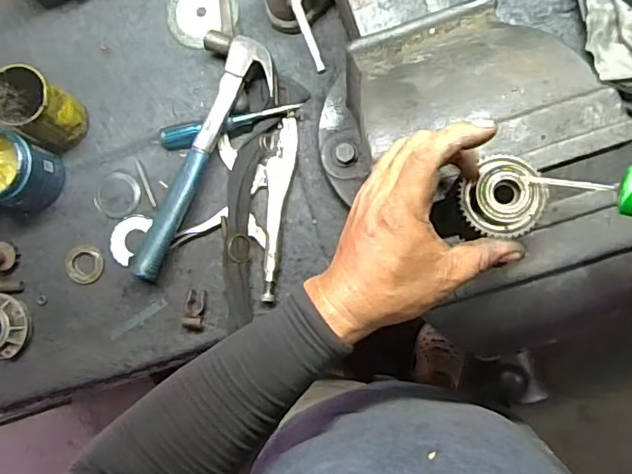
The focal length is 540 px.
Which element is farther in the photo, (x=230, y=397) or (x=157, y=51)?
(x=157, y=51)

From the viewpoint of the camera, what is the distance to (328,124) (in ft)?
2.26

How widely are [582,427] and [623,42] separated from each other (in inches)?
46.79

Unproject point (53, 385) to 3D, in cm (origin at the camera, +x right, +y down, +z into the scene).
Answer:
(-34.8, 19.6, 69.4)

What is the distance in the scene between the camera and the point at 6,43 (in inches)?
29.20

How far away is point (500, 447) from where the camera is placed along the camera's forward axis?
0.39 m

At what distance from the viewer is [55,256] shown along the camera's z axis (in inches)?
28.22

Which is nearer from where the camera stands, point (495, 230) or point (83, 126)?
point (495, 230)

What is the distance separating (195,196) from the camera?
717 mm

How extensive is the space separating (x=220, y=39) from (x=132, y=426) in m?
0.50

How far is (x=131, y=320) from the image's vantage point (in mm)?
705

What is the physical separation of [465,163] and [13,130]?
0.53 metres

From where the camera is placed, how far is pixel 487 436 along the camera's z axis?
1.325 ft

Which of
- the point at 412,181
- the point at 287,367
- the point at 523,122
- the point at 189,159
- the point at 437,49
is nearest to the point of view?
the point at 412,181

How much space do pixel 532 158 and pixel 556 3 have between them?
402 millimetres

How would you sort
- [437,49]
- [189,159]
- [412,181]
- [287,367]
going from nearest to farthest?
[412,181]
[287,367]
[437,49]
[189,159]

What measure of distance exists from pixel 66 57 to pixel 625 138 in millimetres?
689

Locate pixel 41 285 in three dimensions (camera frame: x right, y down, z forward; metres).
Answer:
(-0.377, 0.067, 0.719)

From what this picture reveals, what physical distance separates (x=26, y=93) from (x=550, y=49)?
61.9cm

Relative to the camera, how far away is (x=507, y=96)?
0.45 metres

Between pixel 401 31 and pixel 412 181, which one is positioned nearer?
pixel 412 181

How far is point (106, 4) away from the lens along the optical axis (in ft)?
2.46

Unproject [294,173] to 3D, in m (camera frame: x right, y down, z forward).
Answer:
(-0.029, -0.083, 0.710)
